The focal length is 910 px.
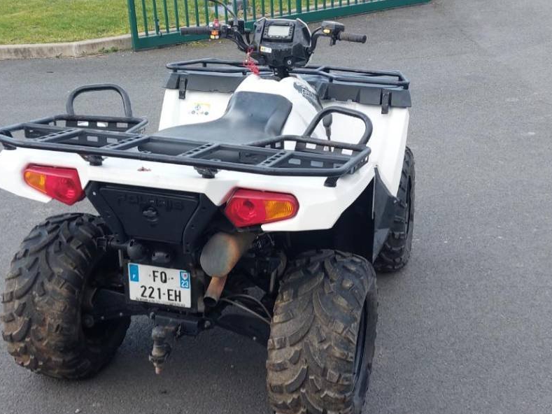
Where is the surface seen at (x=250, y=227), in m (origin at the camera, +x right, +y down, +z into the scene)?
(-0.09, 0.08, 3.32)

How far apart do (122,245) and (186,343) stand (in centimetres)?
102

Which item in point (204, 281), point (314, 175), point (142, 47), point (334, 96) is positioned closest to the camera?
point (314, 175)

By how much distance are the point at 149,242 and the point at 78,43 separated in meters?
7.72

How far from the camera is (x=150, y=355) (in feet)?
12.2

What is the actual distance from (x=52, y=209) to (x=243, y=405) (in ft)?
9.16

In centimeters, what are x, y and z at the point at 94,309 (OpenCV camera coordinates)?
(-78, 44, 390)

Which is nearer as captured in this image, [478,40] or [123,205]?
[123,205]

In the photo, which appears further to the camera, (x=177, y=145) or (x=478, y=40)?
(x=478, y=40)

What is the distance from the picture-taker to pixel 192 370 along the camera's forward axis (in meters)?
4.19

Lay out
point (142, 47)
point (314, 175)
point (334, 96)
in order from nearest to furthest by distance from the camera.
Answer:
point (314, 175)
point (334, 96)
point (142, 47)

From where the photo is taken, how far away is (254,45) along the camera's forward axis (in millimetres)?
4472

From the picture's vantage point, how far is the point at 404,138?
14.9 ft

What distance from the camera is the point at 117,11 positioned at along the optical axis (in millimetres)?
12612

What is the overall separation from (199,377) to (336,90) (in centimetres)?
162

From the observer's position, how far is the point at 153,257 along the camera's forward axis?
355 cm

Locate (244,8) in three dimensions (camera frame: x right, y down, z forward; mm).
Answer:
(-186, -1175, 5351)

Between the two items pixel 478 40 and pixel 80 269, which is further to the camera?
pixel 478 40

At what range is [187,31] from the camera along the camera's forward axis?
5026 mm

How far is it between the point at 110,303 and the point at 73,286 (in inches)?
8.4

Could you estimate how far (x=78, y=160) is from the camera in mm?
3329

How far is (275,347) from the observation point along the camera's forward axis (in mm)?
3481

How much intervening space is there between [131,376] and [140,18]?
8839 millimetres
